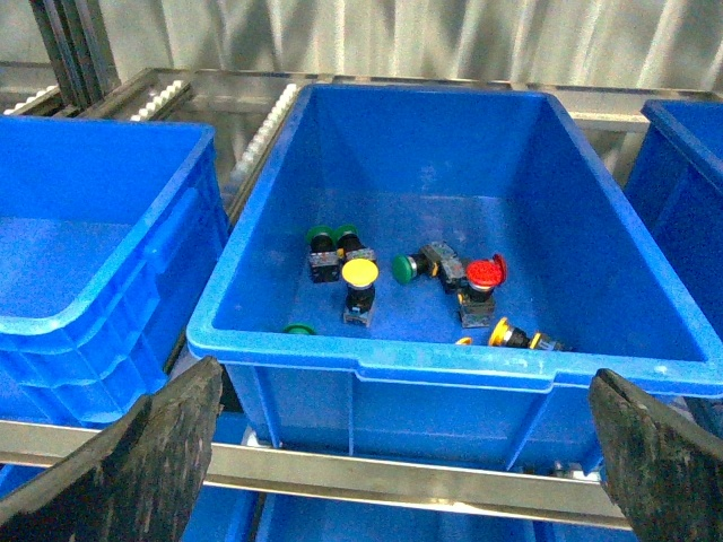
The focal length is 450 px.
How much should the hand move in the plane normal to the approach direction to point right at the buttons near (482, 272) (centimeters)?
right 13.2 and down 18.7
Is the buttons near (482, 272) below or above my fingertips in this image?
above
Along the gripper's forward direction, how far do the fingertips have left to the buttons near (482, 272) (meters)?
0.378
